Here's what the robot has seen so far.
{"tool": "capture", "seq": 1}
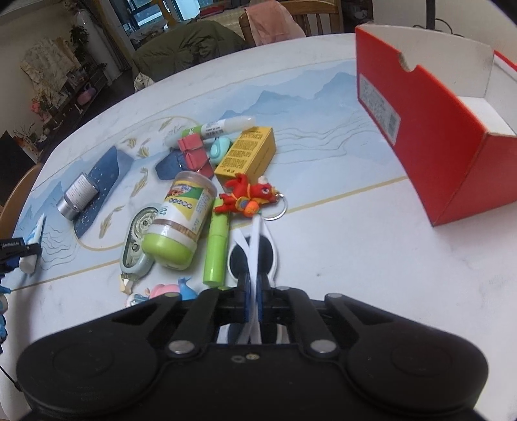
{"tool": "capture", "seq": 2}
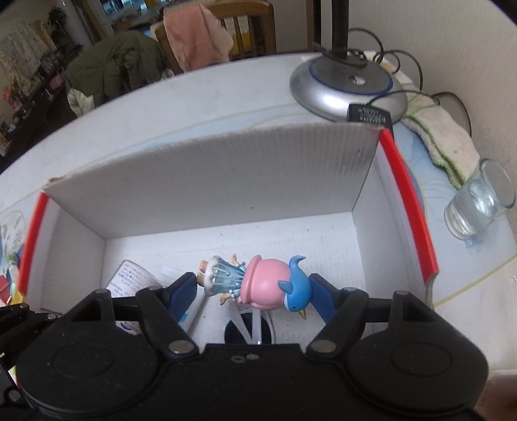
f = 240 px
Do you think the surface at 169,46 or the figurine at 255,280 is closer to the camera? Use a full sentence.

When the surface at 169,46 and the figurine at 255,280 are compared by distance to the camera, the closer is the figurine at 255,280.

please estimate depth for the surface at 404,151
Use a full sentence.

The distance between the lens and the surface at 404,151 is 0.250 m.

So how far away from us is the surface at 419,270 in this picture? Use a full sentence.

Looking through the camera, the surface at 419,270 is about 0.100 m away.

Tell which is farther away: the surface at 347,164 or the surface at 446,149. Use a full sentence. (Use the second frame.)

For the surface at 347,164 versus the surface at 446,149, the deeper object is the surface at 446,149.

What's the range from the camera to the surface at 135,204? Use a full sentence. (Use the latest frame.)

In camera coordinates, the surface at 135,204 has a depth of 0.193 m.

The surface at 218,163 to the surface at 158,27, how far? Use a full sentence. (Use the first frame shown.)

The distance of the surface at 218,163 from the surface at 158,27 is about 3.312 m.

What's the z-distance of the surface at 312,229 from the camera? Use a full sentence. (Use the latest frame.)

Seen from the camera, the surface at 312,229 lies at a depth of 0.221 m.

